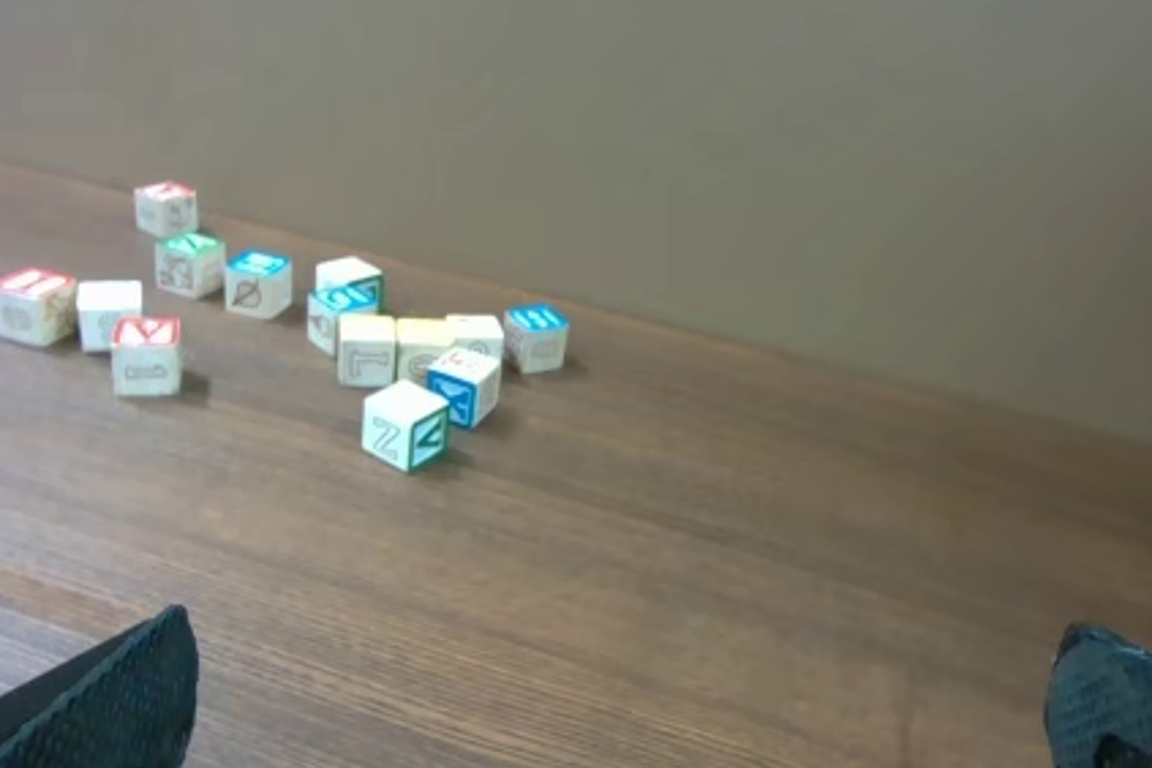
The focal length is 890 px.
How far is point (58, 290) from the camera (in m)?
0.473
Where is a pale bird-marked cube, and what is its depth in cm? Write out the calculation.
Position in the image: (36, 290)
Endpoints: (32, 268), (32, 344)
Apparent size = 344 - 268 = 76 px
Real size ≈ 4.2 cm
Depth = focal length * real size / apparent size = 890 * 4.2 / 76 = 49.2 cm
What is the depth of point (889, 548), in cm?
44.5
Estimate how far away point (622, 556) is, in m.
0.404
